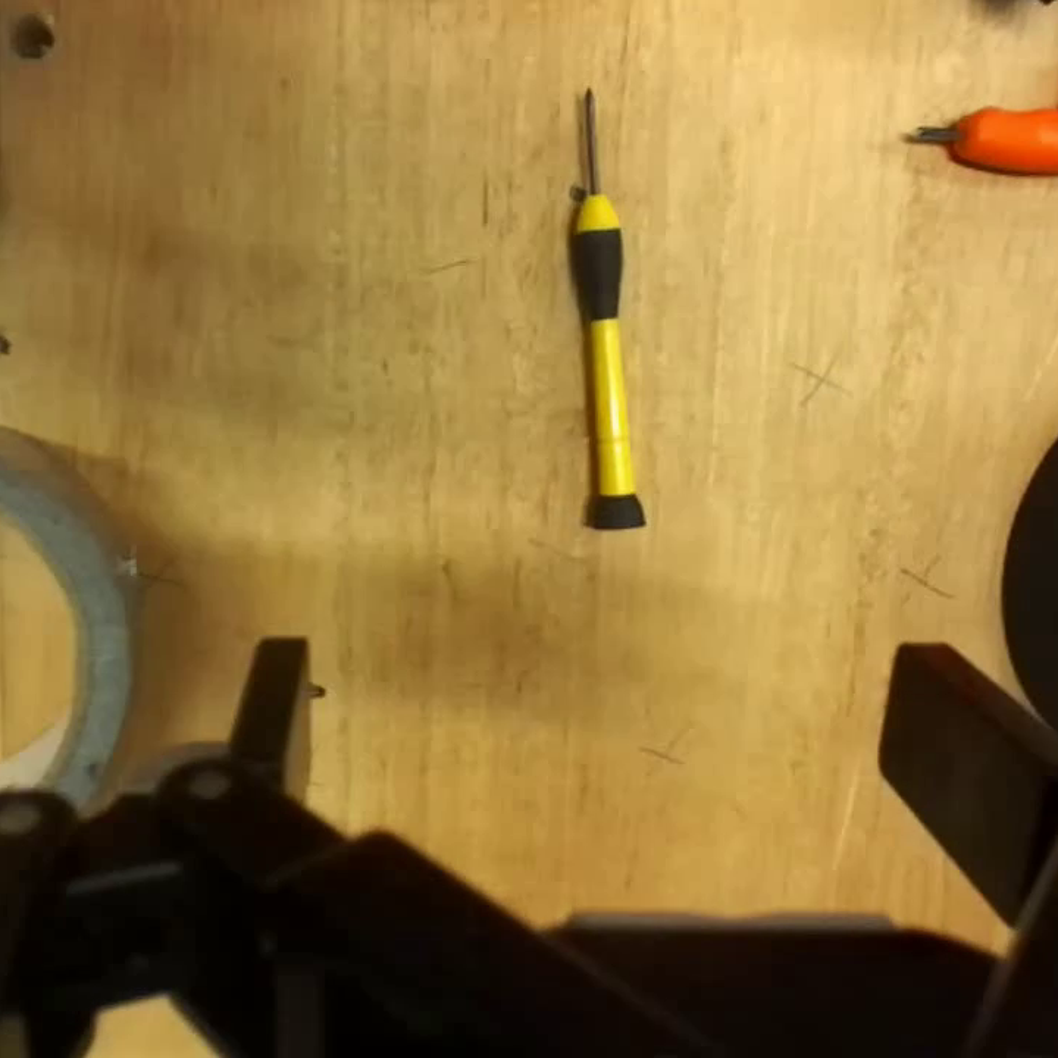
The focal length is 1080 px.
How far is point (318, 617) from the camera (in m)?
0.278
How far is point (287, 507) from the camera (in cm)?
27.2
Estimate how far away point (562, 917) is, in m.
0.305
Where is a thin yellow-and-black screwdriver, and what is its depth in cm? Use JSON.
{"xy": [594, 229], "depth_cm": 26.5}
